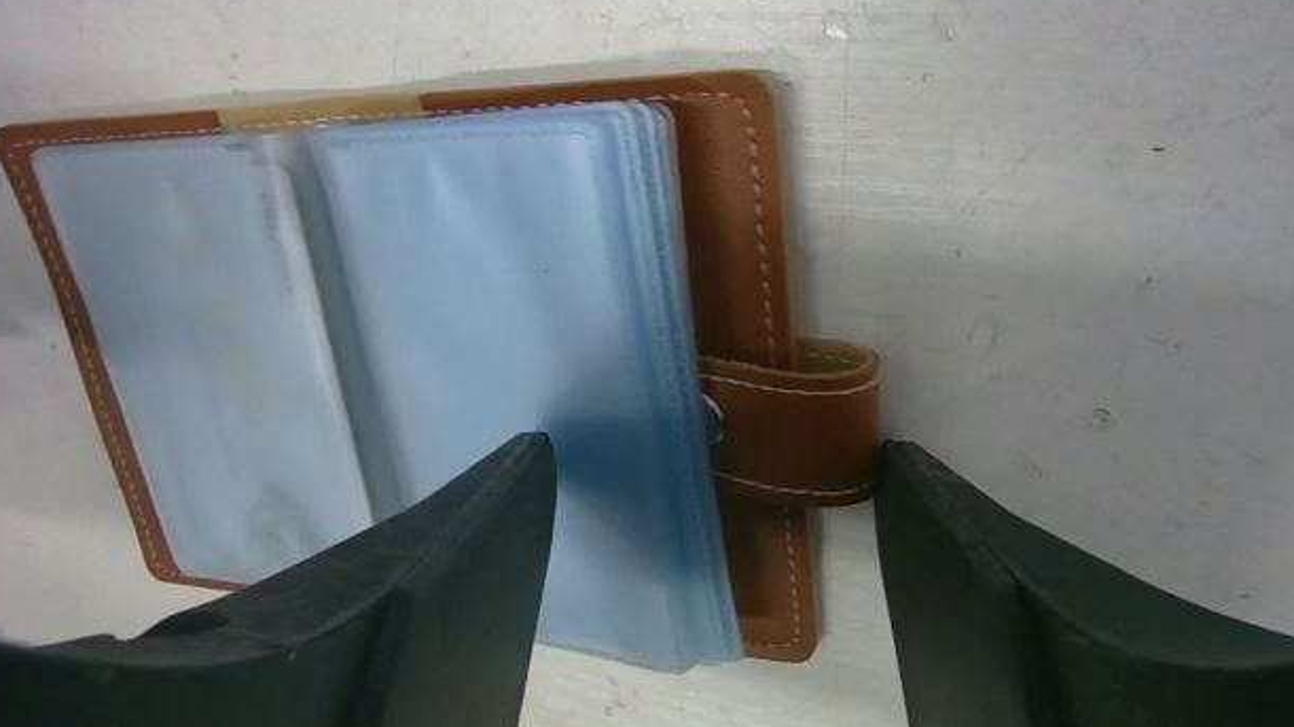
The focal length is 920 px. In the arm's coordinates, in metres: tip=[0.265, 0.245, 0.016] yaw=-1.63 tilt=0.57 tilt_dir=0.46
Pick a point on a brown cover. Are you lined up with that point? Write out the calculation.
Brown cover: at (795, 388)
Going straight down, the gripper lands at: (711, 456)
Offset right in the picture ≈ 0.014 m
Offset up in the picture ≈ 0.015 m
Picture right, in the arm's axes = (cos(yaw), sin(yaw)) = (cos(-1.63), sin(-1.63)) = (-0.059, -0.998)
Picture up, in the arm's axes = (-sin(yaw), cos(yaw)) = (0.998, -0.059)
Move = offset right × picture right + offset up × picture up = 0.014 × (-0.059, -0.998) + 0.015 × (0.998, -0.059) = (0.014, -0.015) m
Target = tip + move = (0.265, 0.245) + (0.014, -0.015) = (0.279, 0.230) m
Length of the move = √(0.014² + (-0.015)²) = 0.021 m
Lined up (within 0.02 m)? 0.021 ≥ 0.02, so no
